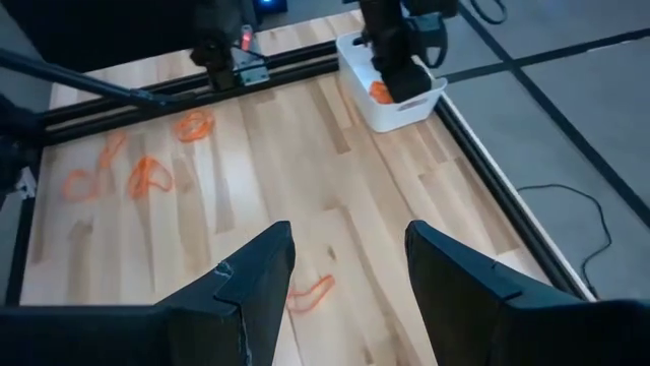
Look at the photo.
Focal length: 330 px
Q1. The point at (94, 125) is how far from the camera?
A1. 621 mm

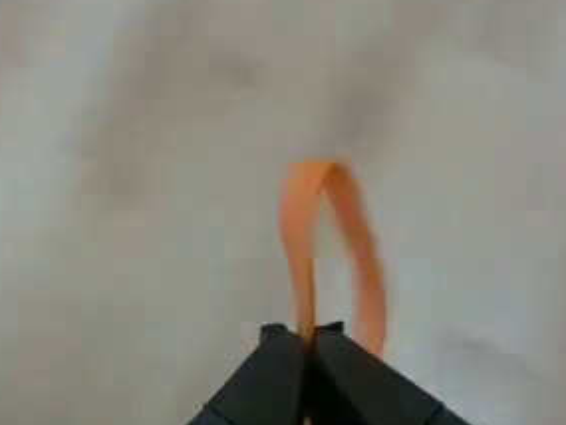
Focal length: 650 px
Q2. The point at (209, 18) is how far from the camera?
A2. 321 mm

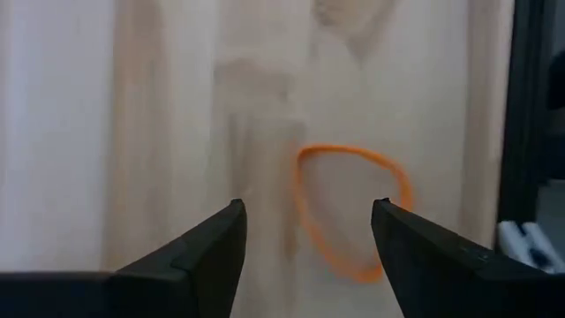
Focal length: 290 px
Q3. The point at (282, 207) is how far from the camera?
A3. 136 mm

